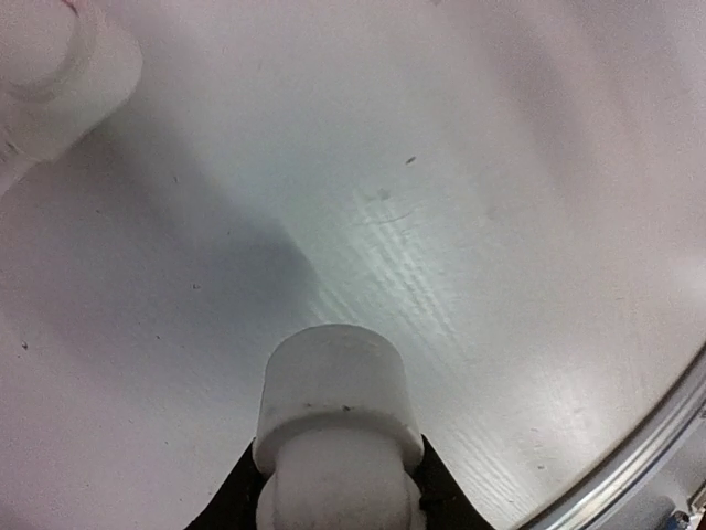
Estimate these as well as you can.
proximity winner the spot at (483, 107) vs the spot at (457, 459): The spot at (483, 107)
the spot at (190, 244) z distance from camera: 13.1 cm
camera depth of the spot at (562, 138): 14.7 cm
the spot at (471, 324) depth: 16.0 cm
the spot at (546, 78) range from camera: 13.9 cm
